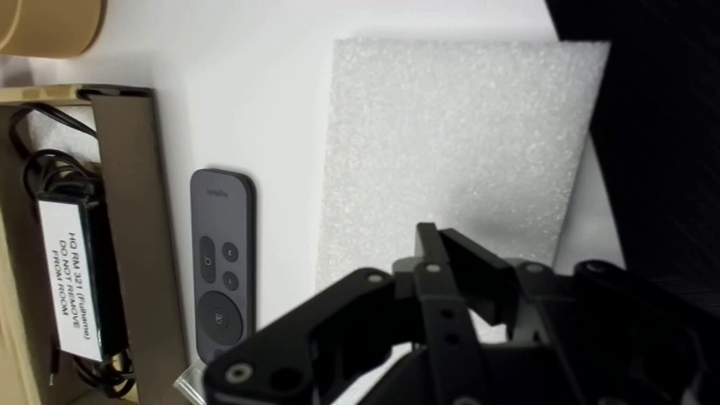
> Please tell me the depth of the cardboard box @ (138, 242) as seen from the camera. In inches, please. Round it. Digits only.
10
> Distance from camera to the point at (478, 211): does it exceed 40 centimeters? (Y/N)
N
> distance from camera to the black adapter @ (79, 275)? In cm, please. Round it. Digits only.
26
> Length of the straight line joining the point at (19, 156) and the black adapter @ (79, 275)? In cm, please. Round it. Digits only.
12
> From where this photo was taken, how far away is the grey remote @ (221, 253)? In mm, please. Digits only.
262
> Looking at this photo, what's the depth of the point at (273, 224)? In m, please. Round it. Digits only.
0.25
